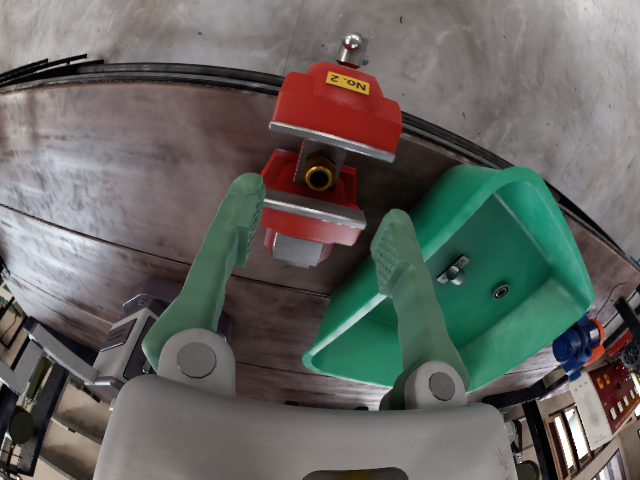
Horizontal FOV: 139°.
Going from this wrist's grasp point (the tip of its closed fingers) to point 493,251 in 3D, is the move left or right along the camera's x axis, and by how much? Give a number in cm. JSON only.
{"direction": "right", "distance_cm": 28.0}

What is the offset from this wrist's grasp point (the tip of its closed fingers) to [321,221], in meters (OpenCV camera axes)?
(0.000, -0.002, 0.066)

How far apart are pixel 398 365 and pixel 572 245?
13.89 inches

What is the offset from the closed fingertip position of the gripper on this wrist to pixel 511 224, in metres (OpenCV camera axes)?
(0.293, -0.012, 0.198)

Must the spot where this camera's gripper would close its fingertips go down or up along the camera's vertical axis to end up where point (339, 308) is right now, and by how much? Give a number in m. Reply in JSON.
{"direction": "down", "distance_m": 0.103}

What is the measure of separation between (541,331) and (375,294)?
0.44 meters

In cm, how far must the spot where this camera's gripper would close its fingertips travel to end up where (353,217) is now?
7.0

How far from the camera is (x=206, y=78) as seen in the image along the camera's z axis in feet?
0.83

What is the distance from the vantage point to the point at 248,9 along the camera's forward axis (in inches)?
27.85

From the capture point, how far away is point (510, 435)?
0.78 metres

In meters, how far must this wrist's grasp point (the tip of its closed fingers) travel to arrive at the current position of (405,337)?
0.07

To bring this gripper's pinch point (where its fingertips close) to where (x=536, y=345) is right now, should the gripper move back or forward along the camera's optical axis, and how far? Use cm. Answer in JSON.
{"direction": "forward", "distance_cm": 25.1}

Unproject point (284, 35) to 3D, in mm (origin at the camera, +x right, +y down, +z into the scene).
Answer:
(-134, -769, 783)

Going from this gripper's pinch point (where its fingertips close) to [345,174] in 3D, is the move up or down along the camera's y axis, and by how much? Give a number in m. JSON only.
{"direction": "up", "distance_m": 0.059}

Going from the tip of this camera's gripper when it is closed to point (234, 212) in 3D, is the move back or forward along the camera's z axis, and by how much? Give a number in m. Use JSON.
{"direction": "back", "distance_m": 0.035}

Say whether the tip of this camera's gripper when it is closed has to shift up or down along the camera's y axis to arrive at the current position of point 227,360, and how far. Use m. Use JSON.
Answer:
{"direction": "down", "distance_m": 0.039}

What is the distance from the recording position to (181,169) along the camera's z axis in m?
0.29

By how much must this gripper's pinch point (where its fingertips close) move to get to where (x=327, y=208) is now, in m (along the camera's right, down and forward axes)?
(0.005, -0.012, 0.066)

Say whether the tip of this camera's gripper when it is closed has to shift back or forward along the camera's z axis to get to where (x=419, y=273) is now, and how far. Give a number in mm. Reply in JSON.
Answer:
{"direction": "back", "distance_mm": 32}
